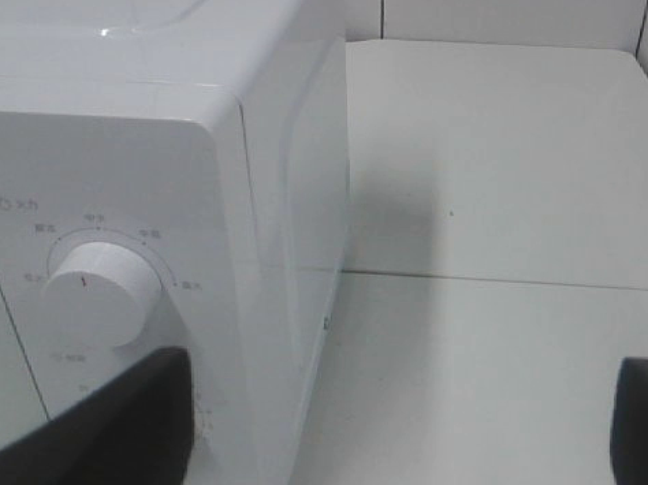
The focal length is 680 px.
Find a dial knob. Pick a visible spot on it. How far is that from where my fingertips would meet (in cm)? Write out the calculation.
Where the fingertips would meet: pixel (411, 400), depth: about 12.0 cm
Dial knob: pixel (101, 295), depth: about 24.6 cm
Ahead = object depth - fingertip depth = 24.6 - 12.0 = 12.6 cm
Right of the fingertips: about -11.0 cm
Down from the fingertips: about -0.5 cm
Straight-line distance = sqrt(ahead^2 + right^2 + down^2) = sqrt(12.6^2 + (-11.0)^2 + (-0.5)^2) = 16.7 cm
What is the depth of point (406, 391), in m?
0.46
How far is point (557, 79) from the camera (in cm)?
94.4
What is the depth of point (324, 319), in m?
0.48
